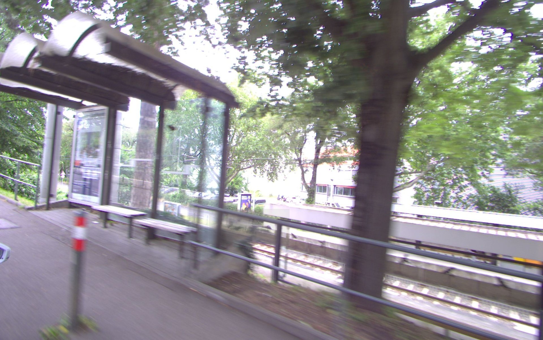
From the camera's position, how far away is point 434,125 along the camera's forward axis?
6.47m

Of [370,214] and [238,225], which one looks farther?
[238,225]

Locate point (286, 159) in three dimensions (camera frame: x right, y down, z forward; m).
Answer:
(1.98, -2.38, 38.59)

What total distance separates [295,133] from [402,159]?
25.3 m

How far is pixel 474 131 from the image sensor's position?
6.07 meters

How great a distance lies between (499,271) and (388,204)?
15.4 m

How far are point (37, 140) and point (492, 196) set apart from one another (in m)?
35.0

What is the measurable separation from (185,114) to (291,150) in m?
13.4

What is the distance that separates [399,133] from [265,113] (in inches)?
238

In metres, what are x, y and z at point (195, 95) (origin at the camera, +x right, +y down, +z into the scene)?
(-0.98, -1.01, 3.54)

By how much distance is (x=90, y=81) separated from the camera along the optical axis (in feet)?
12.5

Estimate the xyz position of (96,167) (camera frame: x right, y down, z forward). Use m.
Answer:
(-3.67, -0.20, 5.80)

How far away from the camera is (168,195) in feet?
156

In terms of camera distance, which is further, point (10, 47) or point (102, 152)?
point (102, 152)

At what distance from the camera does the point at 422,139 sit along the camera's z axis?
696 cm

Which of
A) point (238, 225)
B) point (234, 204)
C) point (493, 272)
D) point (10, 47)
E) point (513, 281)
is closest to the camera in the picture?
point (10, 47)

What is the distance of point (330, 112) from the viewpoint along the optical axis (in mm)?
2677

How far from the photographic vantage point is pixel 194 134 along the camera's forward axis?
3824 cm

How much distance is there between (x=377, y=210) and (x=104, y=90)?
3.98 metres

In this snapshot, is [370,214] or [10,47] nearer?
[370,214]

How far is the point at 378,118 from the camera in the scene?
10.4ft

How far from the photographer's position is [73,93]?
4919 millimetres

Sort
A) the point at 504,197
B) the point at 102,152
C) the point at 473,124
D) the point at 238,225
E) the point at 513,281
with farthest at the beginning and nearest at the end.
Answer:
1. the point at 504,197
2. the point at 238,225
3. the point at 513,281
4. the point at 473,124
5. the point at 102,152
